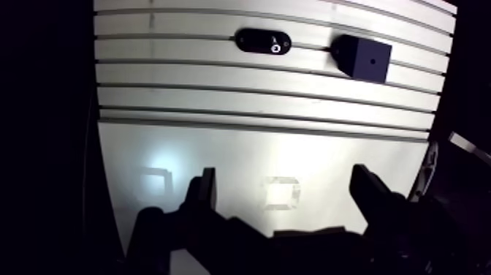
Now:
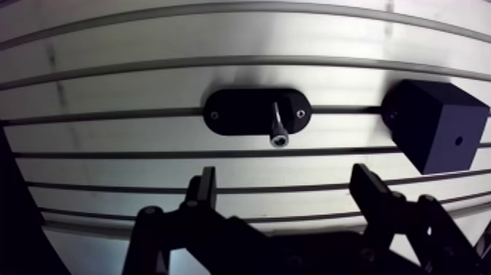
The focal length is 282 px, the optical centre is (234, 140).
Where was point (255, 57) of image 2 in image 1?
[264, 14]
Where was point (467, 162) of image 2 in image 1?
[382, 77]
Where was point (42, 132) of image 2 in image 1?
[128, 44]
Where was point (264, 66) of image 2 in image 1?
[269, 19]
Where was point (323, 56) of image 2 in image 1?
[299, 18]
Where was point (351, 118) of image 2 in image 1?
[313, 52]
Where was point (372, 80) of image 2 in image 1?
[325, 32]
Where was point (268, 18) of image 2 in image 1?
out of view
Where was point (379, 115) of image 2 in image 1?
[329, 53]
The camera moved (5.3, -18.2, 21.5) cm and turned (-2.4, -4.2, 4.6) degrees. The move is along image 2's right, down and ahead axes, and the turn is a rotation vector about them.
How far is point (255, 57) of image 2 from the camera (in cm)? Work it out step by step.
Same point in image 1: (264, 14)
Lens distortion: too large to triangulate
Depth ≈ 25.4 cm
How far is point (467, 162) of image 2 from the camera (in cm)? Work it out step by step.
Same point in image 1: (382, 77)
Lens distortion: too large to triangulate
Depth ≈ 21.9 cm
